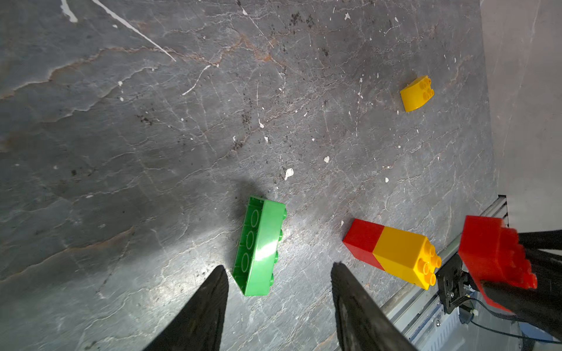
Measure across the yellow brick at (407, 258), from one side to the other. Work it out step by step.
Real size ≈ 4.1 cm
Edge pixels: (399, 277), (418, 234)
Apparent size = √((418 - 399)² + (277 - 234)²) = 47 px
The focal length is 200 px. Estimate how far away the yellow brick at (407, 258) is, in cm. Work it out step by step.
Distance from the camera = focal length · real size / apparent size = 200 · 4.1 / 47 = 17.4 cm
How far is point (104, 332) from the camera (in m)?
0.122
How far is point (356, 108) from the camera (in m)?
0.242
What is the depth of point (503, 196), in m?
0.517
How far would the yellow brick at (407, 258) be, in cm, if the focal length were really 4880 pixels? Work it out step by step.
Distance from the camera = focal length · real size / apparent size = 4880 · 4.1 / 47 = 425.7 cm
